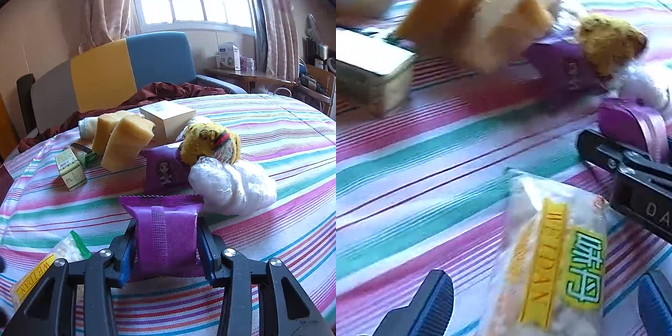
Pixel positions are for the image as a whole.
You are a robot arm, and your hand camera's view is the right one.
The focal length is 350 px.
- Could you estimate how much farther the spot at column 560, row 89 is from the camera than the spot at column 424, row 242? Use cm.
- 8.3cm.
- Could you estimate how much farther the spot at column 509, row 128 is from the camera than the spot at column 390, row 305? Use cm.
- 8.8cm.
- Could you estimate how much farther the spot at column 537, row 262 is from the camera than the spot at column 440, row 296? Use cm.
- 3.7cm.
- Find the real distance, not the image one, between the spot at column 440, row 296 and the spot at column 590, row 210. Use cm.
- 9.0cm.
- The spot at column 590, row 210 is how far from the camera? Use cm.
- 16.6cm.
